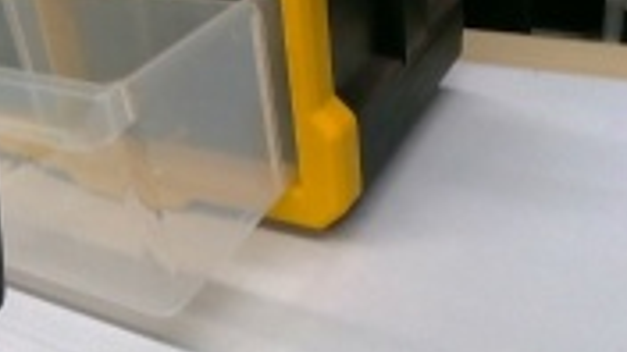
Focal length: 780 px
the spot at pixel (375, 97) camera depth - 295 mm
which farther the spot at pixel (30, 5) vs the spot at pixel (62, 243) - the spot at pixel (30, 5)
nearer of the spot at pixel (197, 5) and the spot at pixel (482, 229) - the spot at pixel (197, 5)
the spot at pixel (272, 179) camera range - 273 mm
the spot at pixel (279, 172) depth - 277 mm
